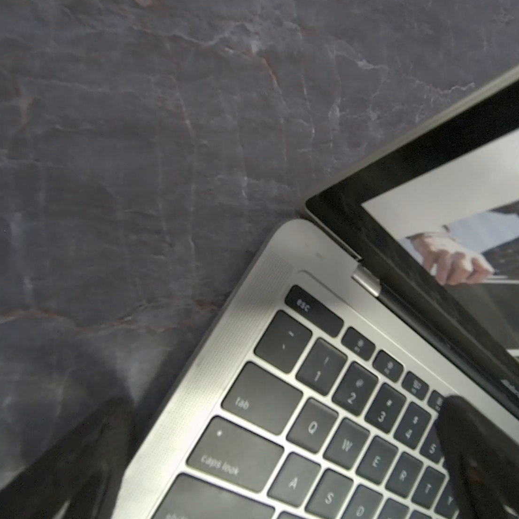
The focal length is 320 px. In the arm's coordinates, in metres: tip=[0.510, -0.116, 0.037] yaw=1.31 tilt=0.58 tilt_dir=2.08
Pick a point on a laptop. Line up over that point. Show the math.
Laptop: pixel (501, 267)
Going straight down, the gripper lands at: (261, 392)
Error right in the image ≈ 0.062 m
Error up in the image ≈ 0.041 m
Image right, in the arm's axes = (cos(yaw), sin(yaw)) = (cos(1.31), sin(1.31)) = (0.258, 0.966)
Image up, in the arm's axes = (-sin(yaw), cos(yaw)) = (-0.966, 0.258)
Move = error right × image right + error up × image up = 0.062 × (0.258, 0.966) + 0.041 × (-0.966, 0.258) = (-0.024, 0.070) m
Target = tip + move = (0.510, -0.116) + (-0.024, 0.070) = (0.486, -0.046) m
Distance to move = √((-0.024)² + 0.070²) = 0.074 m
Lined up already (within 0.02 m)? 0.074 ≥ 0.02, so no
